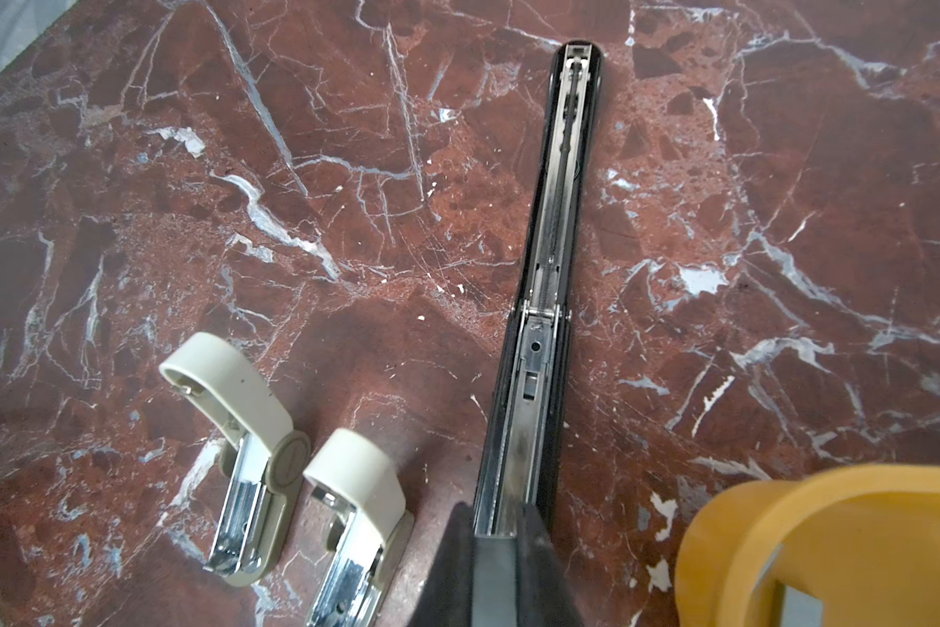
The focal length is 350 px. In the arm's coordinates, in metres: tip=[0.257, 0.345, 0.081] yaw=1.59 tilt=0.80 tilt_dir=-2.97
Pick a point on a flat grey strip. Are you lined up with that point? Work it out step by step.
Flat grey strip: pixel (493, 572)
Going straight down, the gripper lands at: (504, 495)
Offset right in the image ≈ 0.004 m
Offset up in the image ≈ -0.007 m
Image right, in the arm's axes = (cos(yaw), sin(yaw)) = (cos(1.59), sin(1.59)) = (-0.019, 1.000)
Image up, in the arm's axes = (-sin(yaw), cos(yaw)) = (-1.000, -0.019)
Move = offset right × image right + offset up × image up = 0.004 × (-0.019, 1.000) + (-0.007) × (-1.000, -0.019) = (0.007, 0.004) m
Target = tip + move = (0.257, 0.345) + (0.007, 0.004) = (0.264, 0.349) m
Length of the move = √(0.007² + 0.004²) = 0.008 m
Lined up (within 0.02 m)? 0.008 < 0.02, so yes
